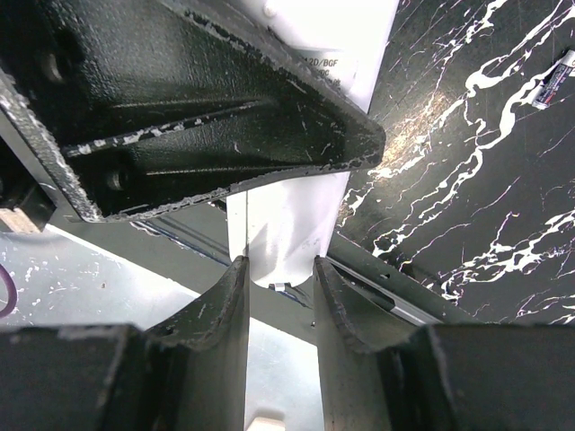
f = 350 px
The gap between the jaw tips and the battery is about 0.257 meters.
